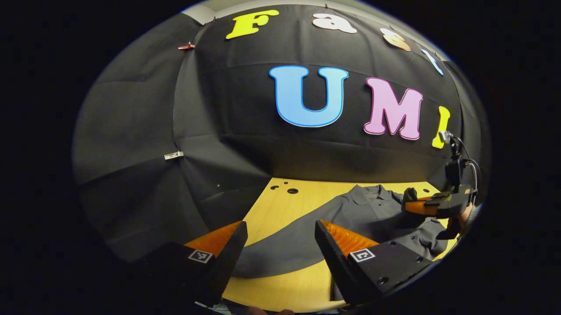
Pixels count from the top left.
depth of pixel [243, 164]:
69.4 cm.
closest to lens, pixel [297, 189] or pixel [232, 99]:
Pixel [232, 99].
pixel [388, 140] camera range:
52.6 cm.
depth to pixel [197, 70]:
46.1 cm.
pixel [250, 127] camera distance:
60.0 cm.
range pixel [232, 99] to pixel [297, 189]:
55.5 cm.
